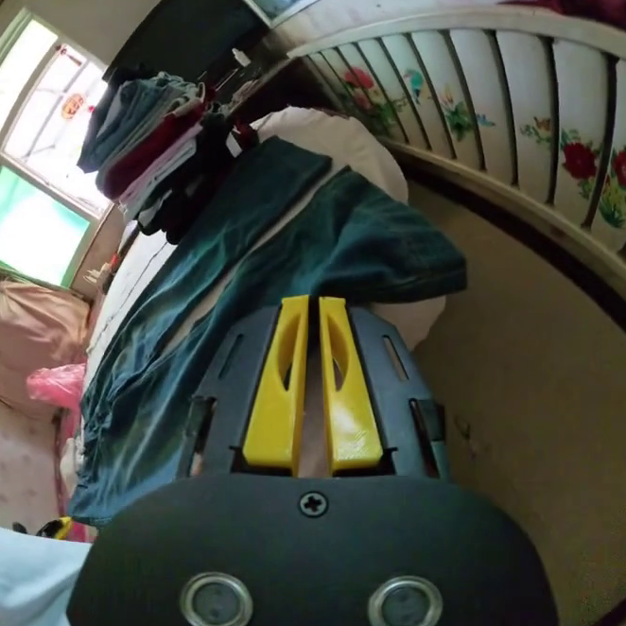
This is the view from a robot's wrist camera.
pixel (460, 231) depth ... 103.0 cm
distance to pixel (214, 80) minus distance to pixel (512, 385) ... 27.3 cm
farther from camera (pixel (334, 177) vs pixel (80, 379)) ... pixel (80, 379)
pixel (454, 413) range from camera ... 83.4 cm
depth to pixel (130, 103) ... 39.5 cm
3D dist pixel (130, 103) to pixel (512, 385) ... 136.0 cm
